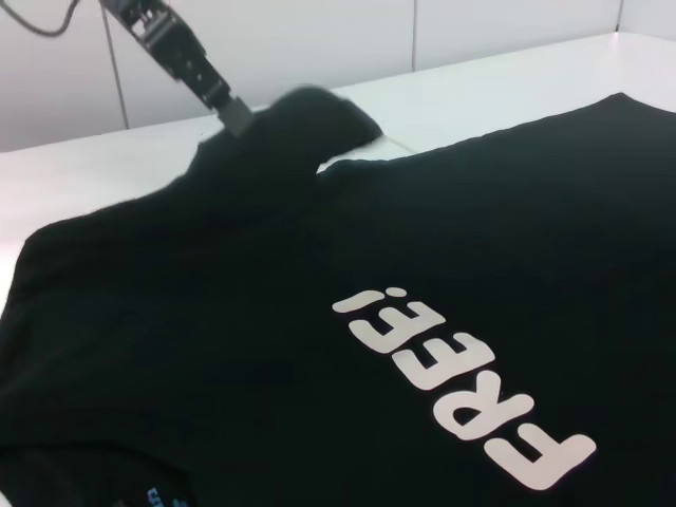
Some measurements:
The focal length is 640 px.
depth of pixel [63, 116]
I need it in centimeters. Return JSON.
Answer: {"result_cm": 73.8}
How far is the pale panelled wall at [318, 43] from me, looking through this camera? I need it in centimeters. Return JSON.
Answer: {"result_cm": 83.8}
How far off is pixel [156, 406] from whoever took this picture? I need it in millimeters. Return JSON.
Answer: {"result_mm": 329}
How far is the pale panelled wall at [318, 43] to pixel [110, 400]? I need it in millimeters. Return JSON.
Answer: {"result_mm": 621}
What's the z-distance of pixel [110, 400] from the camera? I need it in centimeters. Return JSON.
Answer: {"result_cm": 33.2}
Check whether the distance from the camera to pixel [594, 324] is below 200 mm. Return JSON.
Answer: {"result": false}
